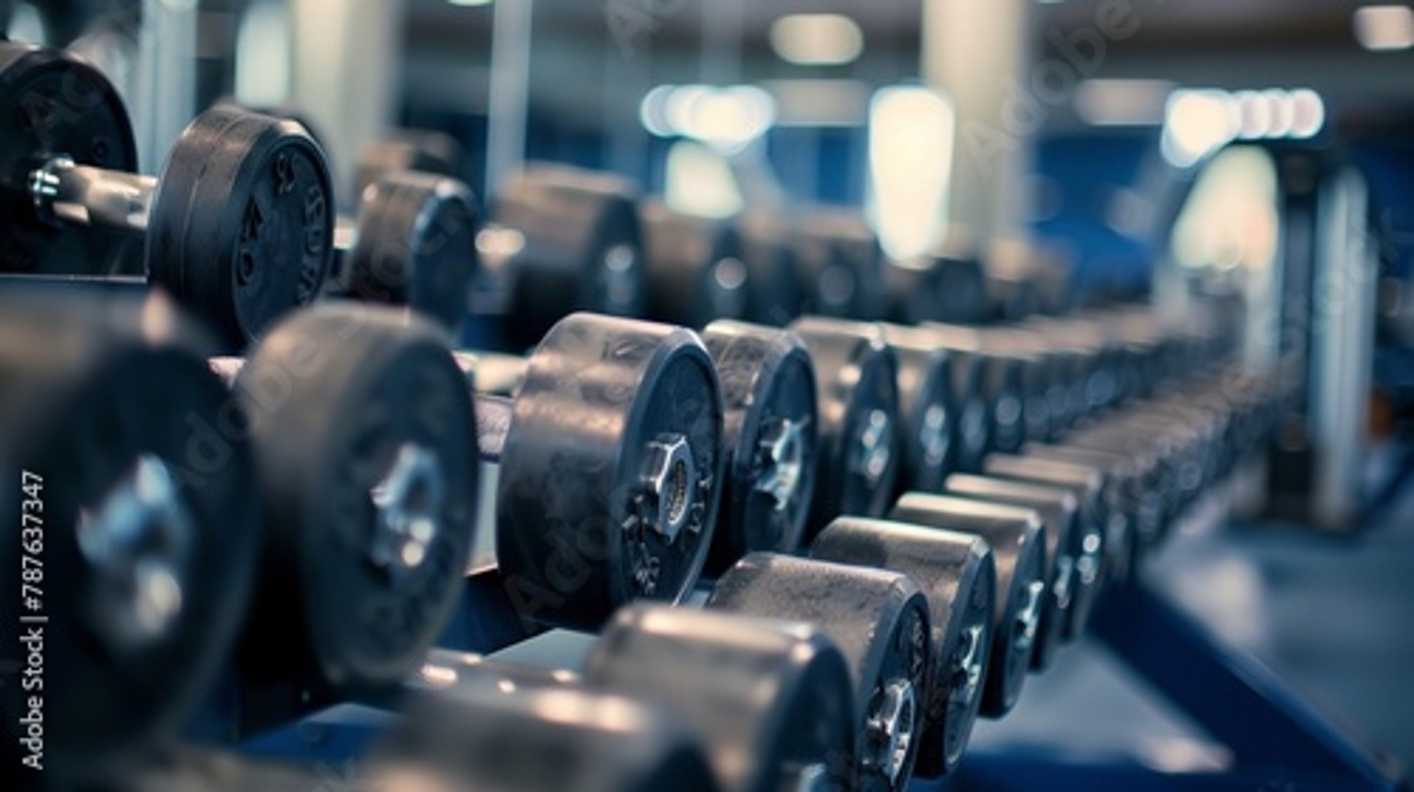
Prompt: How far back from the lens is the dumbbell at (354, 502)? Answer in mm.
Response: 953 mm

